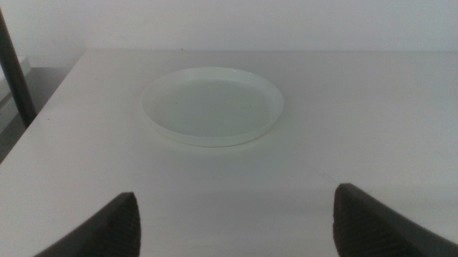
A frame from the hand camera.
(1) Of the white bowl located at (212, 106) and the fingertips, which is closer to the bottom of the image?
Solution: the fingertips
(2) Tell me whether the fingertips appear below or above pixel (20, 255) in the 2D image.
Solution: above
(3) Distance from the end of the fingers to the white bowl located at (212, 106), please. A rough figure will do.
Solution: 0.32 m
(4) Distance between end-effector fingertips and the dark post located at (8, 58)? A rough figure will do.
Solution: 0.36 m
